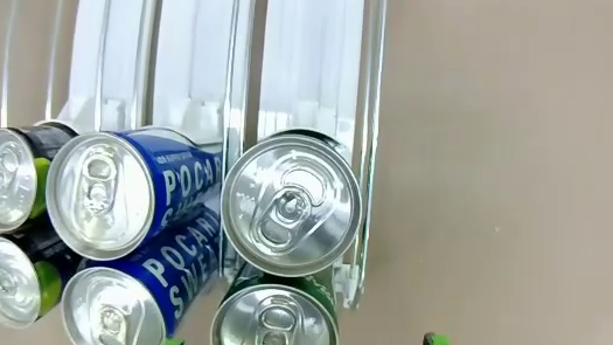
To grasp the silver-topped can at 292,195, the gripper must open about 51 mm.
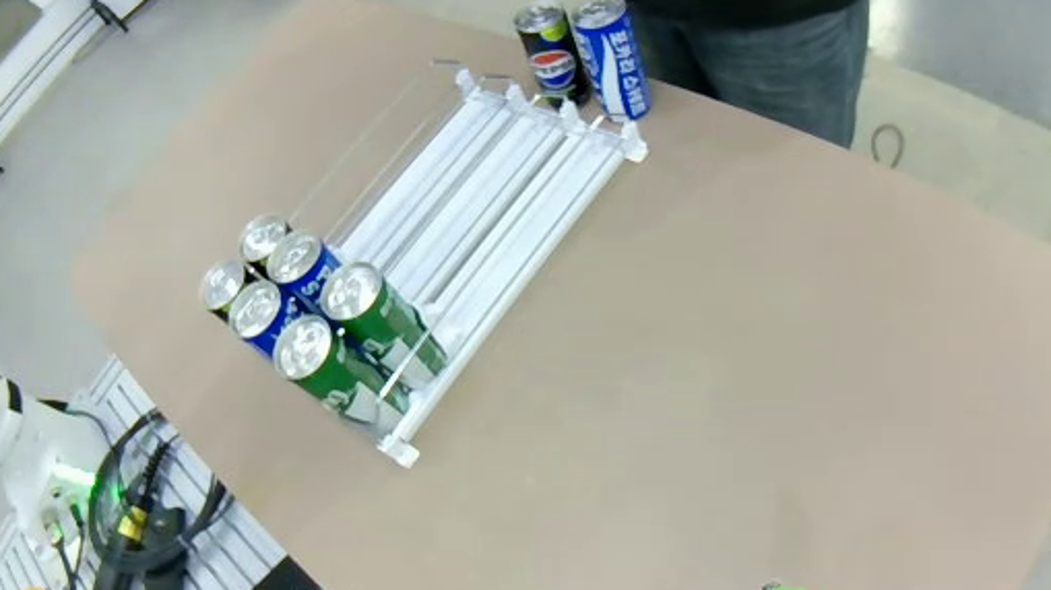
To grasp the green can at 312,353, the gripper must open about 43 mm.
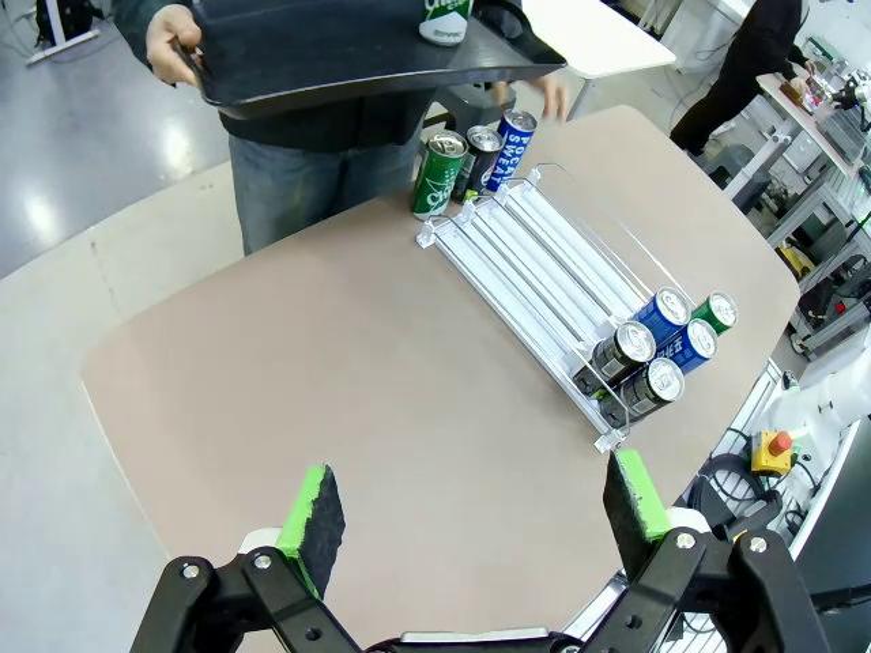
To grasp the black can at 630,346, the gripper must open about 49 mm.
